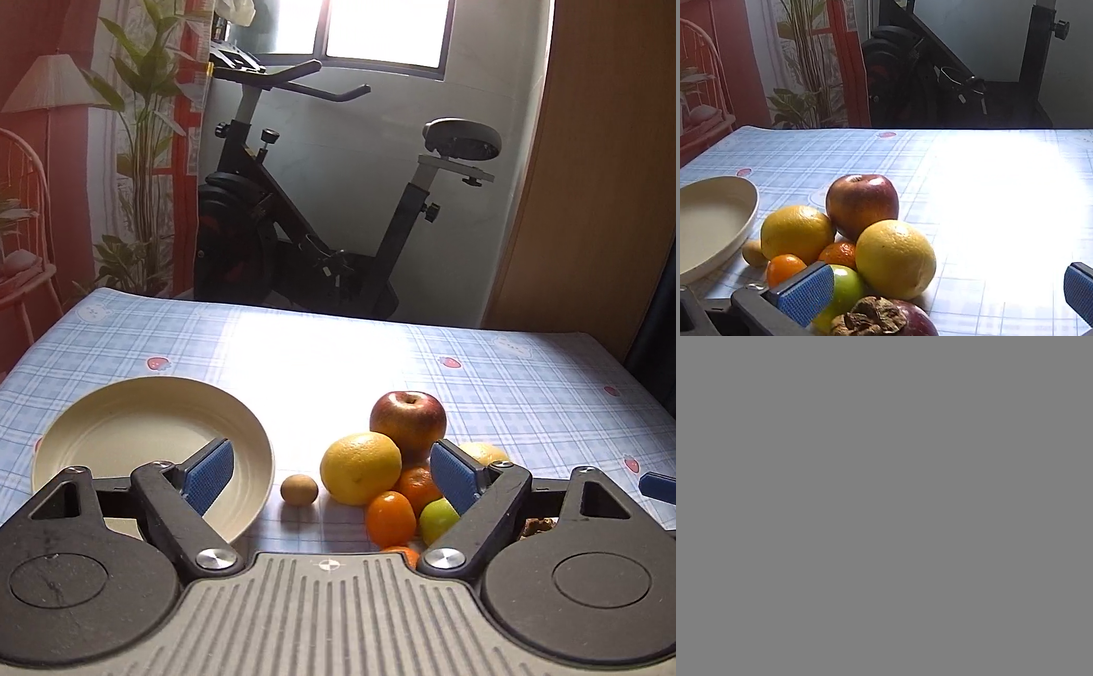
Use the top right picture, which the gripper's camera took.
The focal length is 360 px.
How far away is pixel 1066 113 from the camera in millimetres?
1164

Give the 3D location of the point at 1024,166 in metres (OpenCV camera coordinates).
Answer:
(0.162, -0.002, 0.412)

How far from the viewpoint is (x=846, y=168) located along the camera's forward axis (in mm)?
471

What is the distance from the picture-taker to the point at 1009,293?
0.252 m

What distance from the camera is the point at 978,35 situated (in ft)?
4.342

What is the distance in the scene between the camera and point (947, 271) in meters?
0.289

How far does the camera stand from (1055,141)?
1.500 feet

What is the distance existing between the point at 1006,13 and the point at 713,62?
1.006 m

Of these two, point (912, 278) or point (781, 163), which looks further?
point (781, 163)

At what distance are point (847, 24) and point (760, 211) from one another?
3.103 ft

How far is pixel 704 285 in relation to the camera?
0.310m

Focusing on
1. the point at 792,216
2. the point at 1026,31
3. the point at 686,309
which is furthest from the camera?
the point at 1026,31

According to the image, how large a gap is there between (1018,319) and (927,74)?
3.561 ft

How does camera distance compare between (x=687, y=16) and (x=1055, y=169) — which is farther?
(x=687, y=16)

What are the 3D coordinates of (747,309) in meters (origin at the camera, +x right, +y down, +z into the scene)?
(-0.034, 0.033, 0.078)

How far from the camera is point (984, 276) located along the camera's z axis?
275 mm

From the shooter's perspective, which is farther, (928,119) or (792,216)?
(928,119)

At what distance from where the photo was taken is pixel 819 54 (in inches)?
45.24

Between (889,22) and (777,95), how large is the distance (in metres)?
0.482

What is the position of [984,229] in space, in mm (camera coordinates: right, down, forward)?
(90, 58, 326)

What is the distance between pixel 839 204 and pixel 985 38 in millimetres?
1214

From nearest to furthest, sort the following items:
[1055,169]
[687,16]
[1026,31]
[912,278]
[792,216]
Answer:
[912,278], [792,216], [1055,169], [687,16], [1026,31]

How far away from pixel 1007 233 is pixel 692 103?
90.2cm
